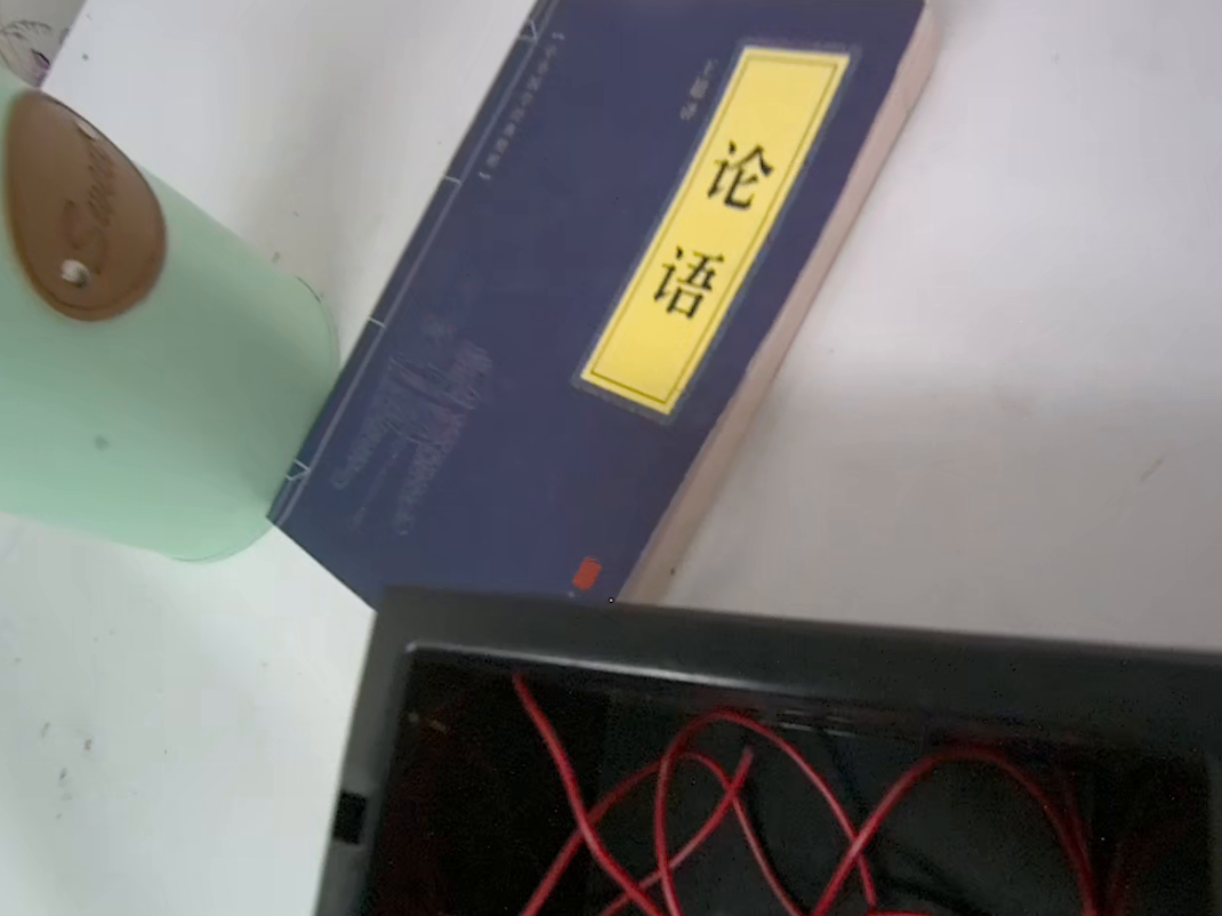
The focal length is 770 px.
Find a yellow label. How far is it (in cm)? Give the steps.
Pixel: (784, 85)
Edges: (628, 399), (801, 50)
Size in the image = √((801 − 628)² + (399 − 50)²) = 390 px
Real size ≈ 9.2 cm
Depth = focal length × real size ÷ size in the image = 770 × 9.2 ÷ 390 = 18.2 cm
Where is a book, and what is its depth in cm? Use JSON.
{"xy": [555, 379], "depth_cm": 20.6}
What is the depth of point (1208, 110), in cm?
16.1
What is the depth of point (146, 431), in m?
0.210
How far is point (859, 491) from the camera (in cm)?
17.4
